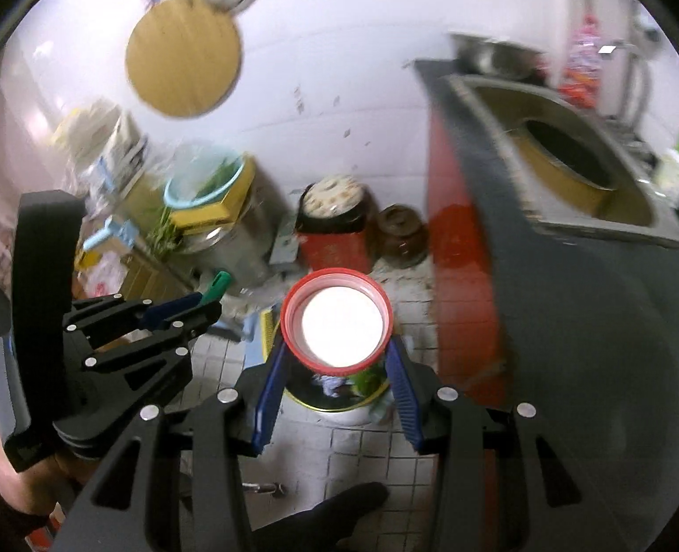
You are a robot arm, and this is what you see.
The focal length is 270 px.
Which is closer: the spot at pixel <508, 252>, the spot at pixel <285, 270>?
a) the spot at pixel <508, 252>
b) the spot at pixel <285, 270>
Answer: a
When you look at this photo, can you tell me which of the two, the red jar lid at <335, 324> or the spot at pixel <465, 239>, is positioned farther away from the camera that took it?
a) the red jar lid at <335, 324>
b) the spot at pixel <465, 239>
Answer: b
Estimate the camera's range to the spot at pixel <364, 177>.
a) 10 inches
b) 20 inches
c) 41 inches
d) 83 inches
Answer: c
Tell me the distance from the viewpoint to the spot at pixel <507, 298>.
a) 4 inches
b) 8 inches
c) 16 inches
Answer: b
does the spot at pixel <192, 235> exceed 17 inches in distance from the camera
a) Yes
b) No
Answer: a
